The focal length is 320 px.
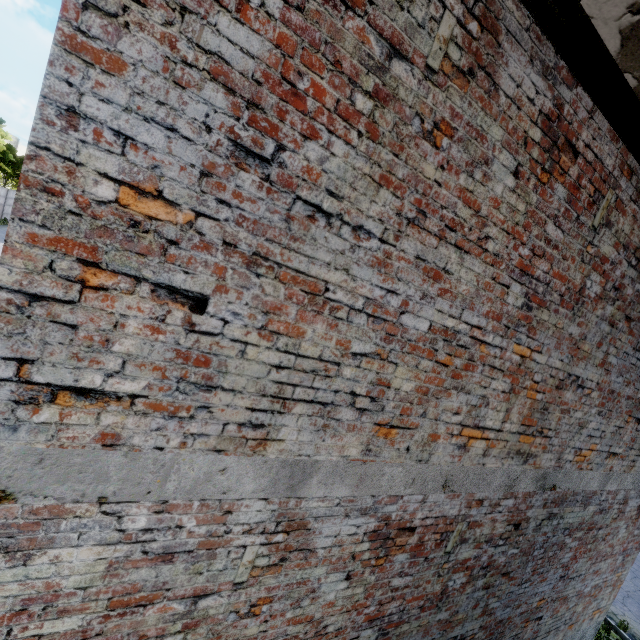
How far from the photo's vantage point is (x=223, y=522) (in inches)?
80.1

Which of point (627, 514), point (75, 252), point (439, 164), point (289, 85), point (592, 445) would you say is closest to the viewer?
point (75, 252)

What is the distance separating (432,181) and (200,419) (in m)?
2.02

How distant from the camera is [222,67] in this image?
55.5 inches

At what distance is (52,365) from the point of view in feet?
4.68

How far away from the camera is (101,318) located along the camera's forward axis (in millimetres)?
1460

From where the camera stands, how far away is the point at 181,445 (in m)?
1.78

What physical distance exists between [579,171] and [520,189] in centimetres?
73

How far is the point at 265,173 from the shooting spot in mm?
1601

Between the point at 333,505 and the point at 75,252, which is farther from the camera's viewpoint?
the point at 333,505

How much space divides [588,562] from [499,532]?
3.42 m

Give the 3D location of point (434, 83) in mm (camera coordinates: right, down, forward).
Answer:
(670, -1383, 1871)

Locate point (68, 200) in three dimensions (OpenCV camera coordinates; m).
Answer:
(-1.02, -0.49, 1.30)

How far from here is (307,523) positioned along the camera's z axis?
7.73ft

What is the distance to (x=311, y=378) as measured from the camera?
6.69 feet

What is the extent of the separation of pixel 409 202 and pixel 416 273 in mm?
465

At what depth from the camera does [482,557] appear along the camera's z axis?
3701mm

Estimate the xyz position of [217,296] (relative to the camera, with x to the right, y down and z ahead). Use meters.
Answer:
(-0.53, -0.12, 1.66)

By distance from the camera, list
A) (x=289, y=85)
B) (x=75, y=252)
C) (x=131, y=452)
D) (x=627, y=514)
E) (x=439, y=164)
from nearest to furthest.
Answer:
(x=75, y=252) → (x=289, y=85) → (x=131, y=452) → (x=439, y=164) → (x=627, y=514)

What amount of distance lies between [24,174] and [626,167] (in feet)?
14.3

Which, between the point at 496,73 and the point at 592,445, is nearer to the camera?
the point at 496,73

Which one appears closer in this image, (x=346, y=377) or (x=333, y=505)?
(x=346, y=377)

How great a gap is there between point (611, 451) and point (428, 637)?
3.52 m
